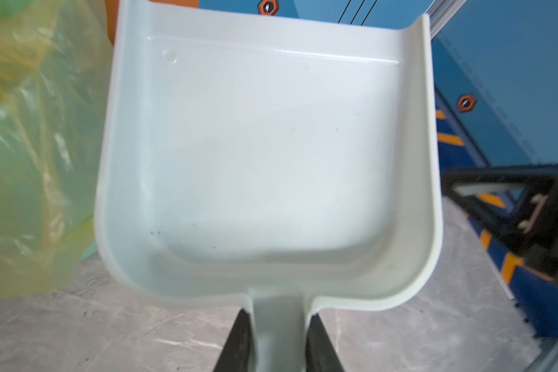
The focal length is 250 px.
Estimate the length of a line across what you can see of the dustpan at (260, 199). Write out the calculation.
Real size ≈ 12.4 cm
Endpoints: (98, 181), (441, 219)
Apparent size = √((441 − 98)² + (219 − 181)²) = 345 px
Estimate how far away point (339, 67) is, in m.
0.119
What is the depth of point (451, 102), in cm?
66.0
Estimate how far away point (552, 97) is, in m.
0.502
